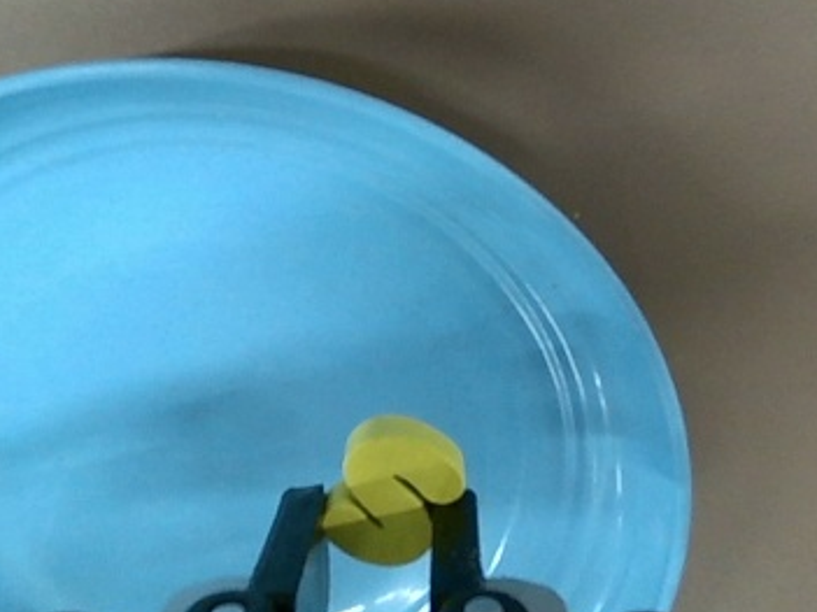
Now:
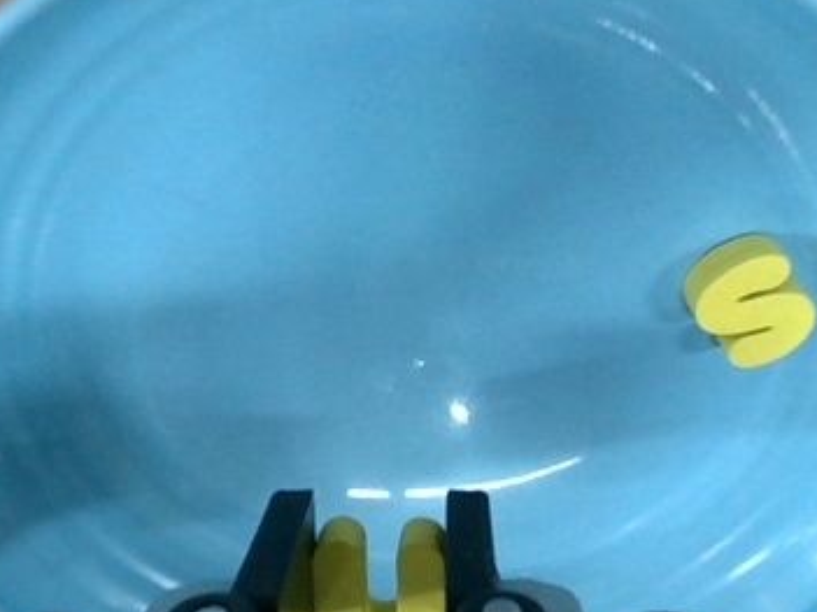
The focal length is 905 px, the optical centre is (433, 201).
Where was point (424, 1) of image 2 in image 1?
[136, 164]
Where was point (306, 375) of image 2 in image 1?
[115, 504]
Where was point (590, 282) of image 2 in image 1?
[346, 385]
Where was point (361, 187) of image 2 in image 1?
[125, 326]
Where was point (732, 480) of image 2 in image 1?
[528, 557]
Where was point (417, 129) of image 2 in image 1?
[160, 270]
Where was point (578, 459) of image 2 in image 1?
hidden
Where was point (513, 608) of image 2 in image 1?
on the gripper
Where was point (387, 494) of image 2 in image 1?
out of view
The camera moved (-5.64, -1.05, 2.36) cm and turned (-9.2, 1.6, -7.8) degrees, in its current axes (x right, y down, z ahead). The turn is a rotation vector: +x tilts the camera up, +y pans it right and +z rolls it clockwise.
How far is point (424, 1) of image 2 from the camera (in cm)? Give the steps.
Match in image 1: (136, 164)
Lens distortion: small
Without the rotation = (136, 164) rotated by (9.2, -1.6, 7.8) degrees = (119, -28)
Parallax in x = 119 - 424 = -305 px
Pixels from centre = 119 - 433 = -314 px
Depth = (focal length · move right - pixels from centre · move ahead) / parallax = (905 · (-5.64) - (-314) · 2.36) / (-305) = (-5104.2 - (-741.04)) / (-305) = -4363.16 / (-305) = 14.3 cm
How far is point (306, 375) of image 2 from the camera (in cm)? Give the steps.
Match in image 1: (115, 504)
Lens distortion: small
Without the rotation = (115, 504) rotated by (9.2, -1.6, 7.8) degrees = (71, 306)
Parallax in x = 71 - 306 = -235 px
Pixels from centre = 71 - 433 = -362 px
Depth = (focal length · move right - pixels from centre · move ahead) / parallax = (905 · (-5.64) - (-362) · 2.36) / (-235) = (-5104.2 - (-854.32)) / (-235) = -4249.88 / (-235) = 18.1 cm
